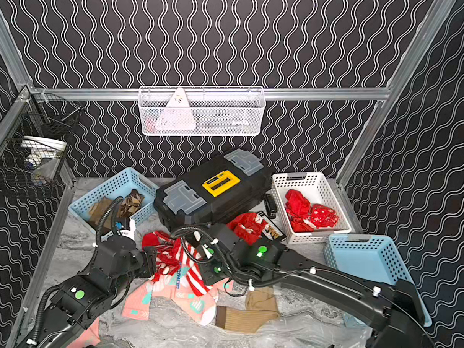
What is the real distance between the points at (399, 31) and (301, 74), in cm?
27.4
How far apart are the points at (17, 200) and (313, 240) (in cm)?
100.3
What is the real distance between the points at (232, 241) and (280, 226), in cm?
54.2
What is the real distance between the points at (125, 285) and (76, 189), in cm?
75.5
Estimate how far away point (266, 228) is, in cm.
103.9
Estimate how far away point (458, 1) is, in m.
0.73
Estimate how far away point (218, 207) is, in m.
0.94
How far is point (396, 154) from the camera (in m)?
0.93
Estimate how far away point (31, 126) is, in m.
1.00
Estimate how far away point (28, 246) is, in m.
0.97
